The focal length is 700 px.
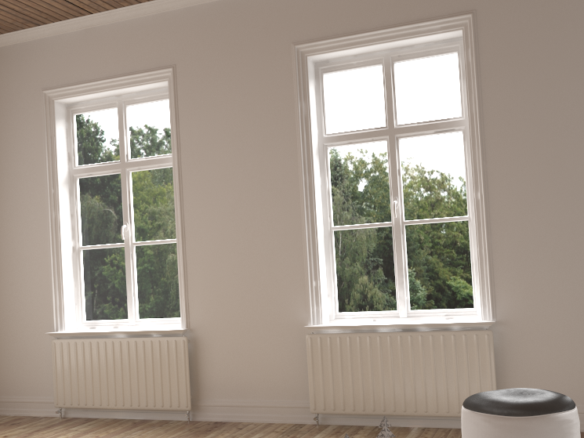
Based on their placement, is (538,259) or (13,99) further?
(13,99)

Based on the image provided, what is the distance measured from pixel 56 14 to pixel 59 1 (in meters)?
0.27

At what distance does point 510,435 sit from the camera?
9.52 ft

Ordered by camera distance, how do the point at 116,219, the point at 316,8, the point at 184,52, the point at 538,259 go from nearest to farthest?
the point at 538,259
the point at 316,8
the point at 184,52
the point at 116,219

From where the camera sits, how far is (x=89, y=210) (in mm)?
5684

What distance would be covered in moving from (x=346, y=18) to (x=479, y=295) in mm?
2038

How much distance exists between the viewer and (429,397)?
4321 millimetres

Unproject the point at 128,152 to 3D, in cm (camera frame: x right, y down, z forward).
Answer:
(-130, -53, 555)

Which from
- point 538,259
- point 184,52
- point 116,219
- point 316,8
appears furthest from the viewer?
point 116,219

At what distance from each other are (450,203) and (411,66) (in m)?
0.97

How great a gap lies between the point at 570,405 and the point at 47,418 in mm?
4037

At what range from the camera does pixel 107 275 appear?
5595mm

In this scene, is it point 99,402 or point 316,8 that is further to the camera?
point 99,402

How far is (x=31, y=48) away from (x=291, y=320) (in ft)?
10.2

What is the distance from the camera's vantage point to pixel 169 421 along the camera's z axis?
16.4 ft

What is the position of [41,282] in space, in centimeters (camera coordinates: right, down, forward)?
(-200, 51, 557)

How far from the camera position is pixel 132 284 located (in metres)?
5.47

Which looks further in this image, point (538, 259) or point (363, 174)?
point (363, 174)

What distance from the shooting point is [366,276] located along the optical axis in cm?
480

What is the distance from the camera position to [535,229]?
4207mm

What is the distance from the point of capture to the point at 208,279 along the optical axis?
5.02 metres

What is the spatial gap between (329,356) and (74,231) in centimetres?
244

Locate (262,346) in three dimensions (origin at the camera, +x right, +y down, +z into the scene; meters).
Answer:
(-0.21, 0.90, 4.84)
